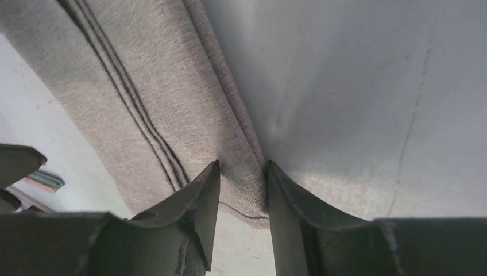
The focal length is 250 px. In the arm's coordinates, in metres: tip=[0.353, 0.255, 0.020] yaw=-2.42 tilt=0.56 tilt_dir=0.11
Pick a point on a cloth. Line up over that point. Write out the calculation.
Cloth: at (126, 58)
Where the gripper would land: (242, 166)
Gap right in the image ≈ -0.082 m
Gap up in the image ≈ 0.054 m
Image right, in the arm's axes = (cos(yaw), sin(yaw)) = (cos(-2.42), sin(-2.42)) = (-0.751, -0.661)
Image up, in the arm's axes = (-sin(yaw), cos(yaw)) = (0.661, -0.751)
Move = gap right × image right + gap up × image up = -0.082 × (-0.751, -0.661) + 0.054 × (0.661, -0.751) = (0.097, 0.014) m
Goal = tip + move = (0.353, 0.255) + (0.097, 0.014) = (0.450, 0.269) m
Distance to move = √(0.097² + 0.014²) = 0.098 m
Lined up already (within 0.02 m)? 0.098 ≥ 0.02, so no
